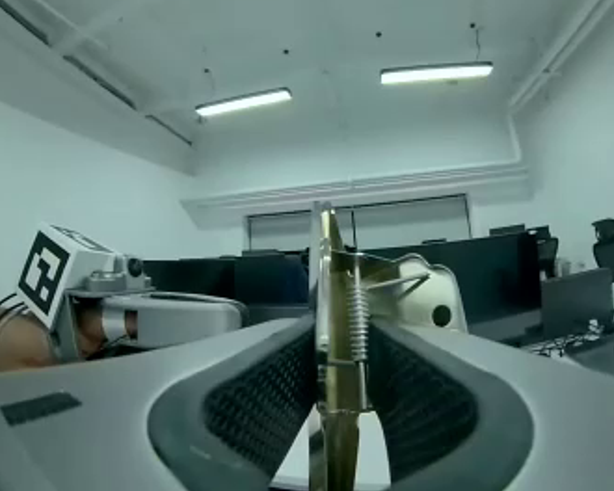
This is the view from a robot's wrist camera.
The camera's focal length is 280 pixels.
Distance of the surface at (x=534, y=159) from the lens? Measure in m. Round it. Around 3.23 meters
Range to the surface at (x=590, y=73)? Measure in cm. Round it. Around 165 centimeters
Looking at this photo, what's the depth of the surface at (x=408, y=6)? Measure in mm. Around 2017 millimeters
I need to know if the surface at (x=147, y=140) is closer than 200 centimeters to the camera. No
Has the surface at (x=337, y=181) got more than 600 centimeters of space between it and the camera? No
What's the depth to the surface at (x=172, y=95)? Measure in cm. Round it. Around 358 centimeters
